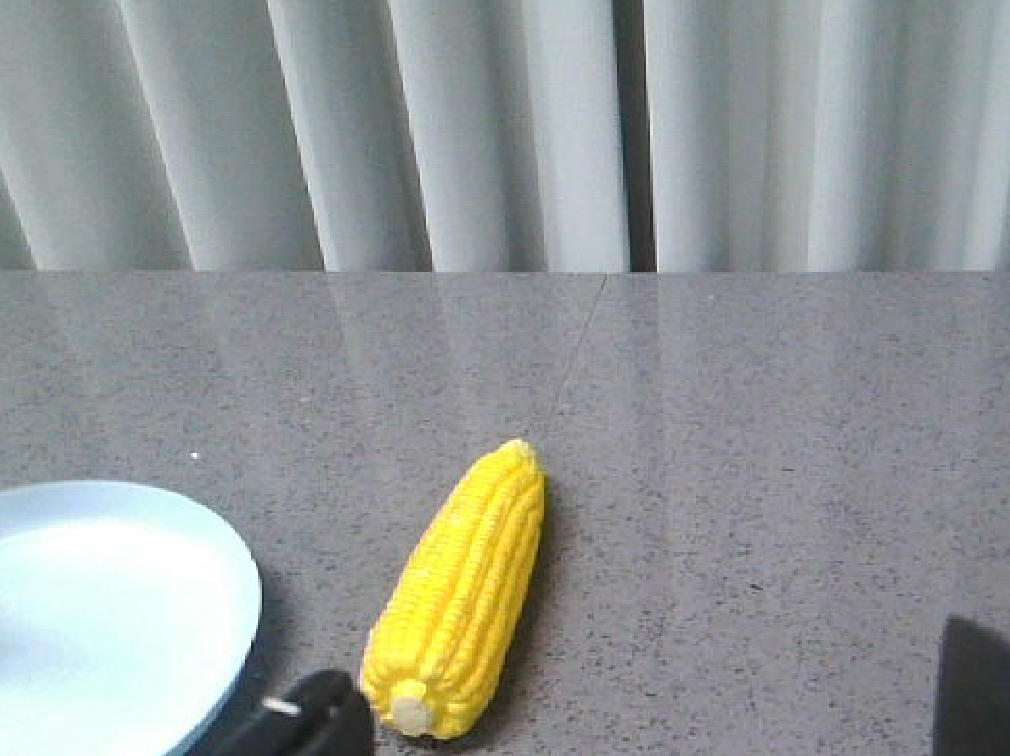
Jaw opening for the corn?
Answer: 5 centimetres
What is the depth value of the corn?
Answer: 36 centimetres
